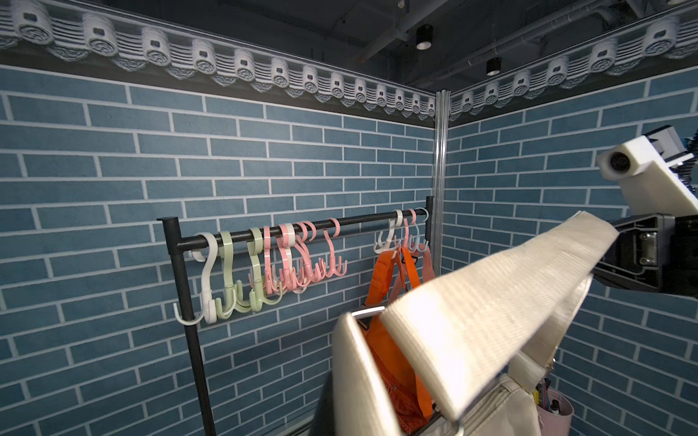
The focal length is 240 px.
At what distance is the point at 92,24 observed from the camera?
0.380 metres

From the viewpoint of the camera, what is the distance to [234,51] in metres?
0.499

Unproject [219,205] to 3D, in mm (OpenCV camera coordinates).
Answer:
(-278, -59, 559)

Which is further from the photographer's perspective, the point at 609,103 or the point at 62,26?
the point at 609,103

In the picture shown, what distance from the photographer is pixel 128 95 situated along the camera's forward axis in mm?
447

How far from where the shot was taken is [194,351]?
386 millimetres

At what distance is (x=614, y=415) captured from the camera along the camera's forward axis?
61.0 cm

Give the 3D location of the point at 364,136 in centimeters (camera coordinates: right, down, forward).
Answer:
(7.2, -27.6, 75.0)

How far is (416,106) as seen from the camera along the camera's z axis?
2.765ft

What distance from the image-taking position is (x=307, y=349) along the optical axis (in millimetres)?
744

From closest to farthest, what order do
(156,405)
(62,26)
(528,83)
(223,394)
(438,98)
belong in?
(62,26) → (156,405) → (223,394) → (528,83) → (438,98)

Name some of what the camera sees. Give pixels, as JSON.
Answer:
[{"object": "strap", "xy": [491, 301]}]

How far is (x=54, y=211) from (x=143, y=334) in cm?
26.6

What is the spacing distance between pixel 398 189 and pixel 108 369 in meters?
0.870

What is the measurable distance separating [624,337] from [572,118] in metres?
0.511

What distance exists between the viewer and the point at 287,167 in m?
0.632

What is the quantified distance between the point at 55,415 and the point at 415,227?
33.87 inches

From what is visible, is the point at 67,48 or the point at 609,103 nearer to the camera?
the point at 67,48
